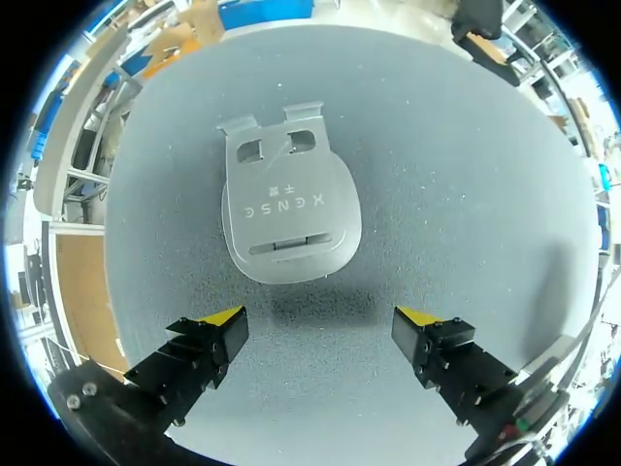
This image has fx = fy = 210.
Q: Is the distance from the camera to the phone stand at [288, 209] smaller than the distance from the camera to the point at [420, 253]?
A: Yep
Q: Given the point at [349, 152] and the point at [274, 174], return the one closer to the camera.
A: The point at [274, 174] is in front.
Q: Distance of the point at [347, 341] from the lens?
A: Looks like 12.2 cm.
Q: Quick sanity check: the point at [395, 143] more than 9 cm out from the camera?
A: Yep
Q: depth from camera for the point at [183, 238]
A: The point at [183, 238] sits about 12.1 cm away.
Q: How far from the camera would you say the point at [333, 83] is?
A: It's roughly 12.5 cm from the lens.
Q: Any idea how far the point at [183, 238] is from the phone stand at [288, 209]?
A: Around 8.3 cm, point to point.
